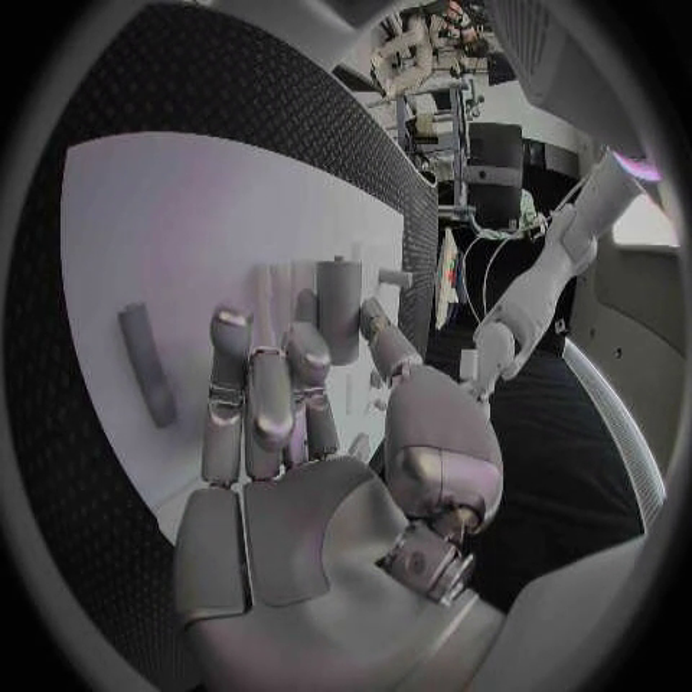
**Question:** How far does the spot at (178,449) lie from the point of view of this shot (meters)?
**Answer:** Approx. 0.089 m

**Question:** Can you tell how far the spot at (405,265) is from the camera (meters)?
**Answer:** Approx. 0.340 m

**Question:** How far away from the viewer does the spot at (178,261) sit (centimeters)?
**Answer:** Approx. 7.7 cm

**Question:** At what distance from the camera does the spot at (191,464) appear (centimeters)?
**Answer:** Approx. 9.7 cm

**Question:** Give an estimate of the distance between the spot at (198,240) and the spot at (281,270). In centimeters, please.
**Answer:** Approx. 6.2 cm

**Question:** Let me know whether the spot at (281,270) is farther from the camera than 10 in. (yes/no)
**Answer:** No

